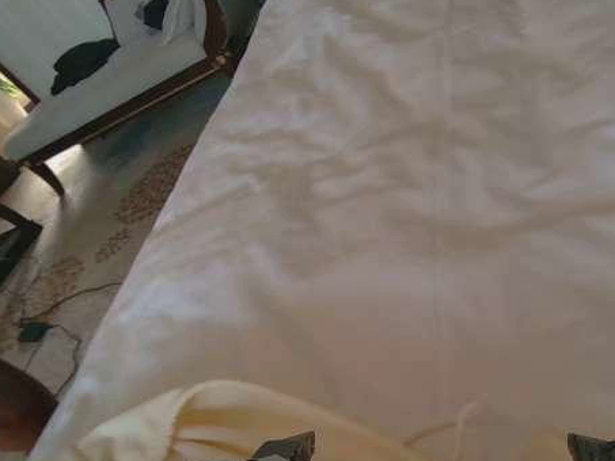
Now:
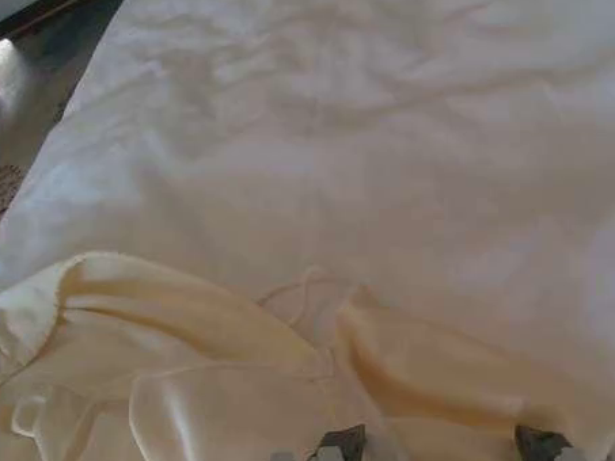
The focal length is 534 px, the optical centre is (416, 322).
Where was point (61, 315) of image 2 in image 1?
[172, 447]
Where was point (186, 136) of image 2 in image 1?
[294, 252]
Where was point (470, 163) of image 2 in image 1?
out of view
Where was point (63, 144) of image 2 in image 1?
[159, 256]
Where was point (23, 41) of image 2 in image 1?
[92, 144]
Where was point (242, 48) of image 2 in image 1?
[343, 162]
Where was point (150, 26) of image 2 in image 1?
[241, 140]
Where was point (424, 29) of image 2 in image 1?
[544, 145]
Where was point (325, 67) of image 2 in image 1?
[440, 183]
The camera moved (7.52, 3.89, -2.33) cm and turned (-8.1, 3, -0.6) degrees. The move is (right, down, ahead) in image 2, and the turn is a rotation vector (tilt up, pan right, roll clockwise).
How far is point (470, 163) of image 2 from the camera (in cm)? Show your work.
Match in image 1: out of view, so can't triangulate
Depth ~ 34.2 cm
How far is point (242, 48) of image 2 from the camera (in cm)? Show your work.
Match in image 1: (343, 162)
Lens distortion: small
With the camera's turn undone = (343, 162) rotated by (8.1, -3, 0.6) degrees = (312, 73)
Disparity in x = 312 - 242 = 70 px
Pixels from centre = 312 - 416 = -104 px
Depth = (focal length * move right - pixels from centre * move ahead) / disparity = (534 * 7.52 - (-104) * (-2.33)) / 70 = (4015.68 - 242.32) / 70 = 3773.36 / 70 = 53.9 cm
